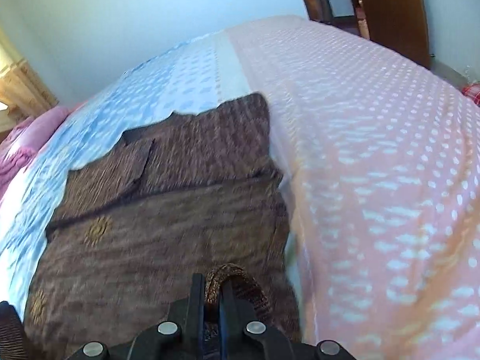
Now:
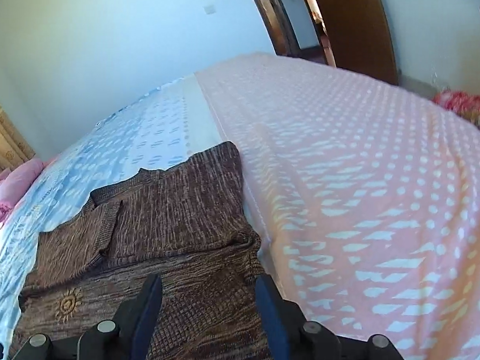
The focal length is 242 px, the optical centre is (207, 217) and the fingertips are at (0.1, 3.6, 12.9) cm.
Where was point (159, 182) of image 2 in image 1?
[191, 124]
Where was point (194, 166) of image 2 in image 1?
[225, 111]
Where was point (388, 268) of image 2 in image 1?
[390, 212]
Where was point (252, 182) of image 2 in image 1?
[278, 128]
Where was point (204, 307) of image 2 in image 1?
[229, 227]
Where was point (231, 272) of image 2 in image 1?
[255, 199]
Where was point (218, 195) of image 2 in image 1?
[247, 136]
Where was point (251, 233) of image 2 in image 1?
[275, 168]
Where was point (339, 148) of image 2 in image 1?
[359, 109]
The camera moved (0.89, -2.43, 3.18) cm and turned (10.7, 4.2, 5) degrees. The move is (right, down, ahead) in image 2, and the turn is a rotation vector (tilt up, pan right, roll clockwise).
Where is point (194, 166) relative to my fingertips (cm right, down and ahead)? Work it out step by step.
In image 1: (225, 111)
Lens distortion: small
Without the rotation = (225, 111) rotated by (-10.7, -4.2, -5) degrees = (200, 161)
Disparity in x = 200 - 194 = 6 px, too small to triangulate
Estimated depth ≈ 33.3 cm
Right of the camera ≈ -1.8 cm
Down from the camera ≈ -7.2 cm
From the fingertips = (right, down, depth) - fingertips = (-1.8, -7.2, 33.3) - (0.1, 3.6, 12.9) = (-1.9, -10.8, 20.4) cm
Between the fingers? no
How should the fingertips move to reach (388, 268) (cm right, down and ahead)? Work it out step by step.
In image 1: (390, 212)
Lens distortion: too large to triangulate
Estimated depth ≈ 14.4 cm
Right of the camera ≈ 13.9 cm
Down from the camera ≈ 3.8 cm
From the fingertips = (right, down, depth) - fingertips = (13.9, 3.8, 14.4) - (0.1, 3.6, 12.9) = (13.8, 0.2, 1.5) cm
Between the fingers? no
